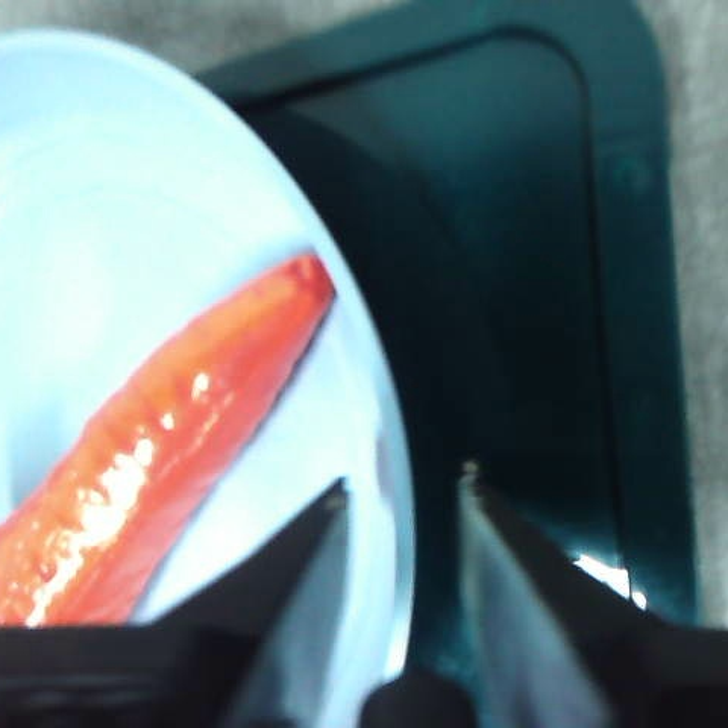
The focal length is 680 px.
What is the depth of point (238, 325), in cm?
13.6
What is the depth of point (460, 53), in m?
0.13
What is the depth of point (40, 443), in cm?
19.6
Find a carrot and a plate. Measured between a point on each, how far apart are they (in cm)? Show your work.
Carrot: at (169, 457), depth ≈ 14.4 cm
Plate: at (62, 228), depth ≈ 17.9 cm
Offset in the image plane ≈ 6.8 cm
Depth offset = 17.9 - 14.4 = 3.5 cm
Distance = √(offset in the image plane² + depth offset²) = √(6.8² + 3.5²) = 7.6 cm
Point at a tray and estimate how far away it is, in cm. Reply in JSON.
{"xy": [546, 304], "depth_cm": 13.0}
